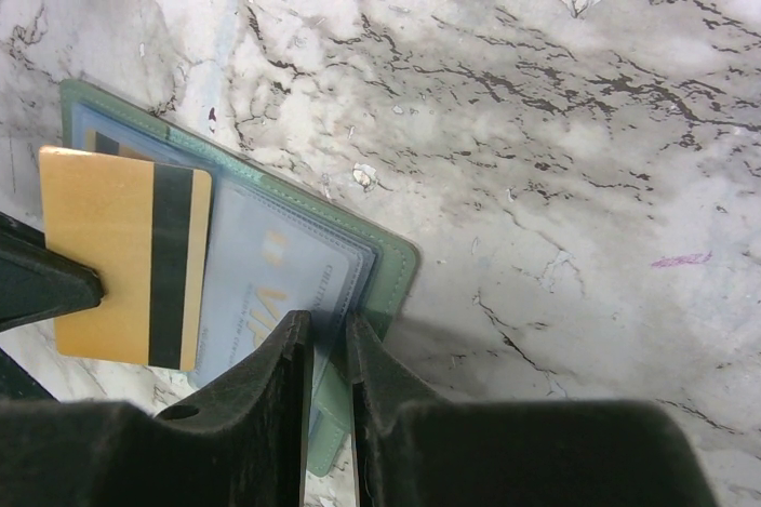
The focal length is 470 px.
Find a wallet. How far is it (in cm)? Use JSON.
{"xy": [299, 256], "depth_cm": 15.5}
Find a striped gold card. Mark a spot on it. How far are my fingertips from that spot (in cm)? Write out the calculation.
Where the fingertips would meet: pixel (328, 321), depth ≈ 14.9 cm
Striped gold card: pixel (128, 204), depth ≈ 16.1 cm
Forward = object depth - fingertip depth = 16.1 - 14.9 = 1.2 cm
Right of the fingertips ≈ -7.0 cm
Down from the fingertips ≈ -3.9 cm
Distance = √(forward² + right² + down²) = √(1.2² + (-7.0)² + (-3.9)²) = 8.1 cm
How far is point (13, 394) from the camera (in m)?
0.317
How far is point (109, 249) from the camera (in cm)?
16.7
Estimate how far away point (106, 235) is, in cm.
16.4
